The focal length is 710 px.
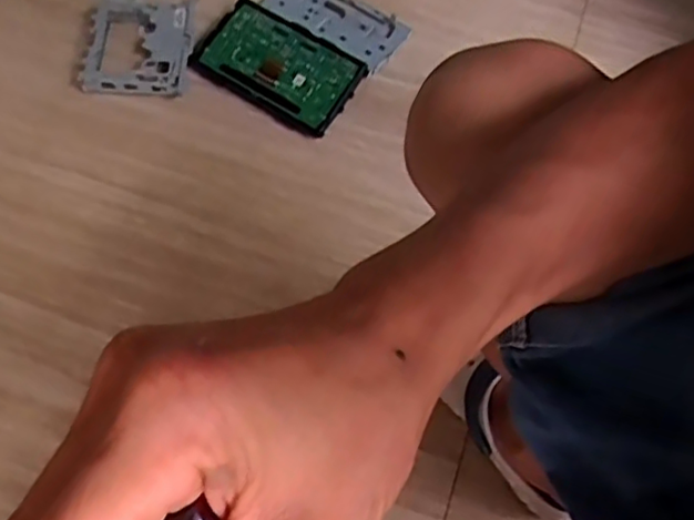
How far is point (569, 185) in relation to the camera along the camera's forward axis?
26.0 centimetres

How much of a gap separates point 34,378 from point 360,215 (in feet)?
1.296

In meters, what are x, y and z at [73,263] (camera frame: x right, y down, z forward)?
(-0.309, 0.004, 0.803)

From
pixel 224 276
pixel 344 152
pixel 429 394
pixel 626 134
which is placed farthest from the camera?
pixel 344 152

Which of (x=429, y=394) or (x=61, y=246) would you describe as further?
(x=61, y=246)

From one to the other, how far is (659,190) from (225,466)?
20.9cm

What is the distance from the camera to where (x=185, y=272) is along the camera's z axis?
0.794m

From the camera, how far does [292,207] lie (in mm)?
843

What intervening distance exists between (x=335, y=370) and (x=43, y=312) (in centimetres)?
66.5

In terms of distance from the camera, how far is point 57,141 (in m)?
0.847

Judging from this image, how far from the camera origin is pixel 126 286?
31.05 inches

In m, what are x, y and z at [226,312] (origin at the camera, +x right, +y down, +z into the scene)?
(-0.132, 0.057, 0.778)

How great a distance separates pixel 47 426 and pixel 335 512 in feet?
2.061

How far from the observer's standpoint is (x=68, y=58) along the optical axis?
894 millimetres

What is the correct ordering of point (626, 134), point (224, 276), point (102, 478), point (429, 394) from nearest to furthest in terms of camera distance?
point (102, 478), point (429, 394), point (626, 134), point (224, 276)

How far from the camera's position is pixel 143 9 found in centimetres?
91.0

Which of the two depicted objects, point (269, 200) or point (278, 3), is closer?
point (269, 200)

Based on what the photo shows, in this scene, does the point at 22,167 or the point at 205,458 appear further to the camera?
the point at 22,167

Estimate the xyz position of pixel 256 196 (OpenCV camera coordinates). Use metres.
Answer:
(-0.106, -0.074, 0.838)

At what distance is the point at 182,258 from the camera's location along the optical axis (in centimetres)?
80.4

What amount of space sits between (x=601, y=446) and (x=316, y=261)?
0.448 meters

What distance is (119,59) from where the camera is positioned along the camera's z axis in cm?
90.7

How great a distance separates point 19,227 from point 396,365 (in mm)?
723
